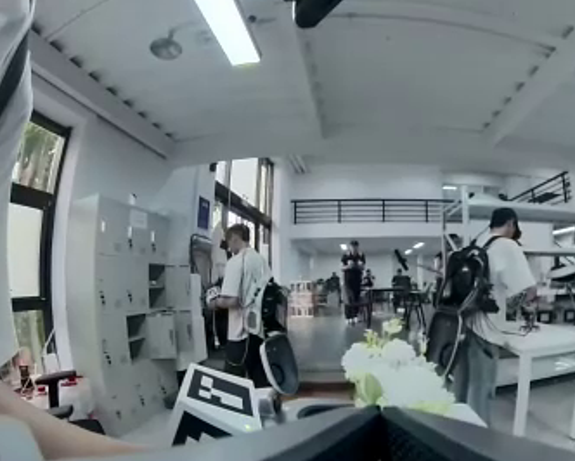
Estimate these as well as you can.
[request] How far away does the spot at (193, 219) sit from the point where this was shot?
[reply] 389 cm
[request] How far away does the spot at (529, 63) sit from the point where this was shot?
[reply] 136 cm
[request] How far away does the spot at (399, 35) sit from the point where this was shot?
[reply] 160 cm
